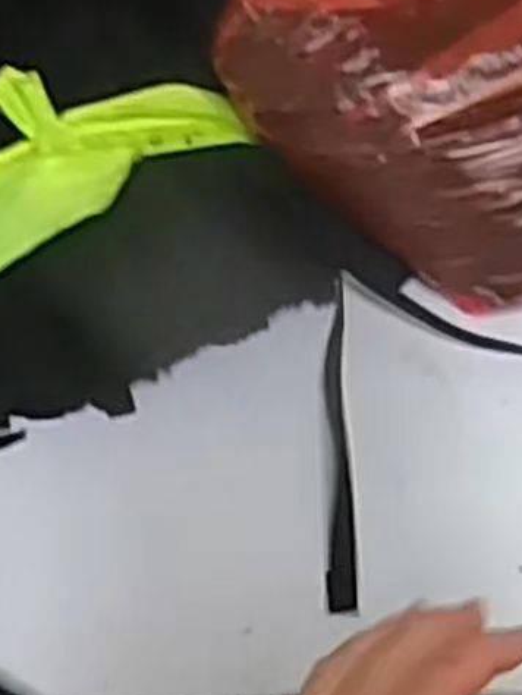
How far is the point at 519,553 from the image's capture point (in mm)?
564

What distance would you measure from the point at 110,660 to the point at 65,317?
19.4 cm

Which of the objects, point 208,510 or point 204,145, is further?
point 204,145

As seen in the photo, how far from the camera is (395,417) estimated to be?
2.013 feet

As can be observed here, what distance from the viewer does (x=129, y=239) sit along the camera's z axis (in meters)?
0.660

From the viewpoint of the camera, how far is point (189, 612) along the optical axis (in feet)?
1.853

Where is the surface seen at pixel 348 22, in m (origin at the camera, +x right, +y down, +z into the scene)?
(0.045, -0.163, 0.619)

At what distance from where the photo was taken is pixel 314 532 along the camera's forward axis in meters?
0.580

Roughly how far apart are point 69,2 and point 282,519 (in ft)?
1.100

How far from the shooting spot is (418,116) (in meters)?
0.598

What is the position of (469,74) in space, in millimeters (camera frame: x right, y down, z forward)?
(104, -134, 594)

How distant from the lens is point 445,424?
0.610m

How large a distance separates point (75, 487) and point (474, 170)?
10.49 inches

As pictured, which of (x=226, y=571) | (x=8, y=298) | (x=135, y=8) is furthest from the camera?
(x=135, y=8)

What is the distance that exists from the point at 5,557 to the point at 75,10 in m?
0.325

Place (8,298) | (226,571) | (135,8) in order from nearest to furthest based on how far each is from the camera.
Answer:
(226,571), (8,298), (135,8)

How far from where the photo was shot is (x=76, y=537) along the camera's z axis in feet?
1.973

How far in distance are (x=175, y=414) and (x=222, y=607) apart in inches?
4.88

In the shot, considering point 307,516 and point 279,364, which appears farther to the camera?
point 279,364

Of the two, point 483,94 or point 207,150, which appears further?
point 207,150

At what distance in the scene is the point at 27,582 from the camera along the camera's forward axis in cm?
58.4

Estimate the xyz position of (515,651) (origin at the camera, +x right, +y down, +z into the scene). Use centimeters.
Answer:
(8.3, 9.9, 36.4)

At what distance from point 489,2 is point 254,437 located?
0.840 ft
